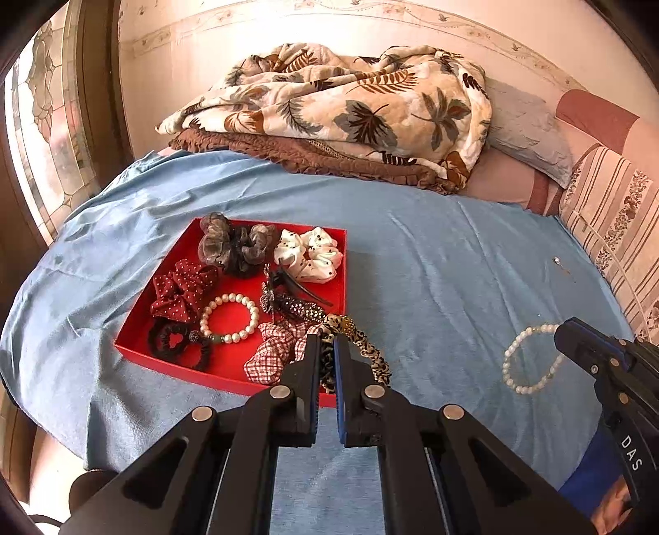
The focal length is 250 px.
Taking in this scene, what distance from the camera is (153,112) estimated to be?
0.746 metres

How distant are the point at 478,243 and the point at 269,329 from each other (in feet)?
1.353

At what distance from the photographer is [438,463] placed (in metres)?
0.055

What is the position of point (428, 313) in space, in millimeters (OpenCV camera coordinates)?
(130, 49, 304)

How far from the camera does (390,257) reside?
374 mm

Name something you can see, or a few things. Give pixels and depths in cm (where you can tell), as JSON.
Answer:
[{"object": "leopard-print band", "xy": [367, 350]}, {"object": "blue bedsheet", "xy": [432, 267], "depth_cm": 36.8}, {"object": "pearl bracelet", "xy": [527, 361]}]

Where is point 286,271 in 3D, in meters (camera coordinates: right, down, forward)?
(-0.044, -0.004, 0.271)

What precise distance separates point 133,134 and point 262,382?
1.266 m

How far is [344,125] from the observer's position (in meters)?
0.479

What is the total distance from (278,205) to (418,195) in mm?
319

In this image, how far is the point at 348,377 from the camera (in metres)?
0.086

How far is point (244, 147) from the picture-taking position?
576mm

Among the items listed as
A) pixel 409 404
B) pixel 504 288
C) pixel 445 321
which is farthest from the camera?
pixel 504 288

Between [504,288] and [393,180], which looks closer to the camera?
[504,288]

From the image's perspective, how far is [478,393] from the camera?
22.2 cm

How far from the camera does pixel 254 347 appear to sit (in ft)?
0.802

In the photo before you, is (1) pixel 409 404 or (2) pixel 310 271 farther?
(2) pixel 310 271

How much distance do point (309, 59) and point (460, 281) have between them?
76.4cm
